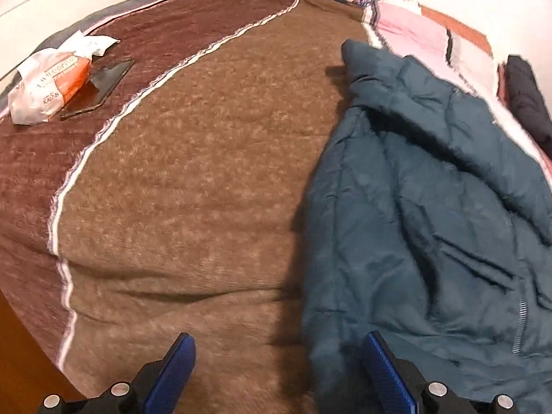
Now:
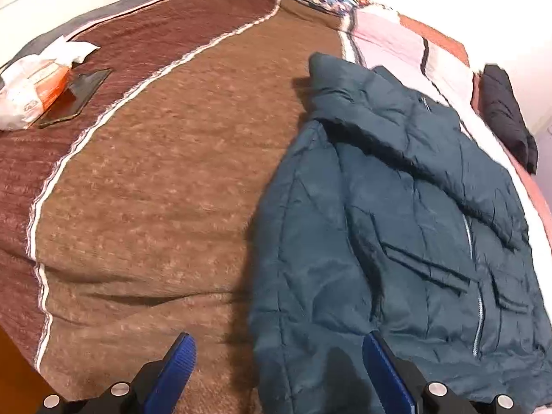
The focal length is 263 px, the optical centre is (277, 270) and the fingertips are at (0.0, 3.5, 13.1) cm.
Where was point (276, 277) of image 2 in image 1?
[332, 273]
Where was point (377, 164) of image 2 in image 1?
[422, 153]
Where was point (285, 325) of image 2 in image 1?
[344, 327]
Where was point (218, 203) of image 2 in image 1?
[259, 191]
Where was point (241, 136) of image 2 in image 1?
[279, 123]
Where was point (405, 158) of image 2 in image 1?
[448, 148]
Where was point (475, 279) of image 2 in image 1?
[519, 276]
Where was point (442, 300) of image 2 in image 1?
[491, 298]
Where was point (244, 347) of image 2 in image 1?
[295, 349]
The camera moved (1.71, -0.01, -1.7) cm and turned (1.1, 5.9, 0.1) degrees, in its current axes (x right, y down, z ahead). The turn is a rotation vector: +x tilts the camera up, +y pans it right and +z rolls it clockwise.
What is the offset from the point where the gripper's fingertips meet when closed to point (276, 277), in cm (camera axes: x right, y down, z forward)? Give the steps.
In image 1: (332, 273)
Lens distortion: small
Without the rotation = (332, 273) rotated by (-1.1, -5.9, -0.1) degrees = (304, 278)
Parallax in x = 304 - 276 = 28 px
Pixels from centre = 304 - 277 = 27 px
Depth = (focal length × move right - pixels from centre × move ahead) / parallax = (263 × 1.71 - 27 × (-1.7)) / 28 = (449.73 - (-45.9)) / 28 = 495.63 / 28 = 17.7 cm
Right of the camera = (x - centre x) × depth / focal length = (276 - 277) × 17.7 / 263 = -0.1 cm
Down from the camera = (y - centre y) × depth / focal length = (277 - 270) × 17.7 / 263 = 0.5 cm
Offset = (right, down, depth) - fingertips = (-0.1, 0.5, 17.7) - (0.0, 3.5, 13.1) = (-0.1, -3.0, 4.6) cm
Is that point where the fingertips would close? no
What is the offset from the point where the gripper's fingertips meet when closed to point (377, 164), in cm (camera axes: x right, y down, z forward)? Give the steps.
In image 1: (422, 153)
Lens distortion: too large to triangulate
Estimated depth ≈ 25.8 cm
Right of the camera ≈ 11.1 cm
Down from the camera ≈ -11.7 cm
Offset = (right, down, depth) - fingertips = (11.1, -11.7, 25.8) - (0.0, 3.5, 13.1) = (11.1, -15.2, 12.7) cm
Is that point where the fingertips would close? no
